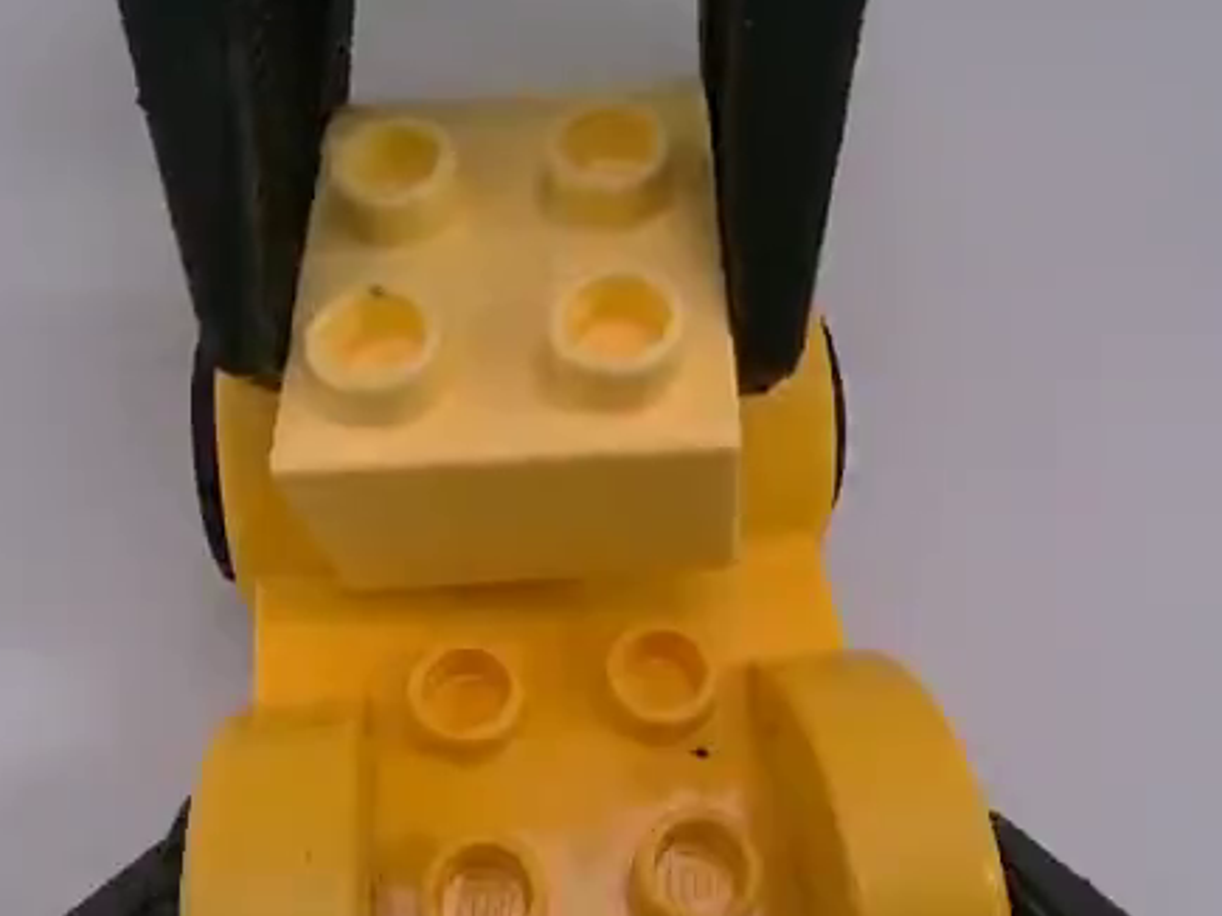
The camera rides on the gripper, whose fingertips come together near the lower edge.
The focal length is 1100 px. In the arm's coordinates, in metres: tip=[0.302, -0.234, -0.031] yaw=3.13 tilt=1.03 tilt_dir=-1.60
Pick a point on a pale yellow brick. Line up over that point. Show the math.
Pale yellow brick: at (507, 428)
Spot straight below the gripper: (591, 878)
Offset right in the image ≈ -0.007 m
Offset up in the image ≈ 0.022 m
Image right, in the arm's axes = (cos(yaw), sin(yaw)) = (cos(3.13), sin(3.13)) = (-1.000, 0.012)
Image up, in the arm's axes = (-sin(yaw), cos(yaw)) = (-0.012, -1.000)
Move = offset right × image right + offset up × image up = -0.007 × (-1.000, 0.012) + 0.022 × (-0.012, -1.000) = (0.007, -0.022) m
New position = tip + move = (0.302, -0.234) + (0.007, -0.022) = (0.309, -0.256) m
Distance to move = √(0.007² + (-0.022)²) = 0.023 m
Lined up already (within 0.02 m)? 0.023 ≥ 0.02, so no
